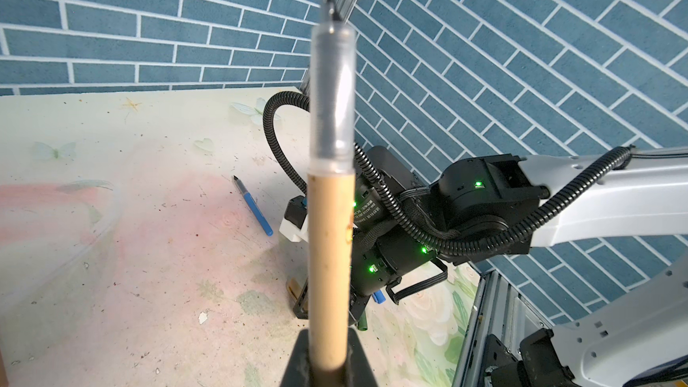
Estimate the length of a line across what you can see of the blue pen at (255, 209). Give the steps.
Actual size ≈ 12.1 cm
Edges: (234, 176), (271, 235)
Size in the image = sqrt((271 - 234)^2 + (235 - 176)^2) = 70 px
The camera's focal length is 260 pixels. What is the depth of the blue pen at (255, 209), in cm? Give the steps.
Depth = focal length * actual size / size in the image = 260 * 12.1 / 70 = 44.9 cm
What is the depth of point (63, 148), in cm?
36.2
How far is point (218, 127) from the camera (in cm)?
53.2
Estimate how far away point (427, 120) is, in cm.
68.1
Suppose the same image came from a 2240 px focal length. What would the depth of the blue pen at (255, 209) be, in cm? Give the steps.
Depth = focal length * actual size / size in the image = 2240 * 12.1 / 70 = 387.2 cm
